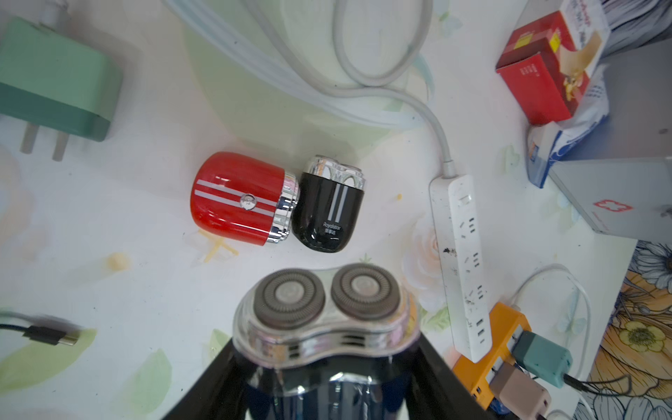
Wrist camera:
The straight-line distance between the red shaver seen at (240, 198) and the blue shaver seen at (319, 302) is 11 centimetres.
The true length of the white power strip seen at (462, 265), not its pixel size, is 22 centimetres.
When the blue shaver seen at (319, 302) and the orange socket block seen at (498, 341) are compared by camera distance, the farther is the orange socket block.
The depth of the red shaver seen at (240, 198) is 16 centimetres.
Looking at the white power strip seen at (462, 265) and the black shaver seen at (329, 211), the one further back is the white power strip.
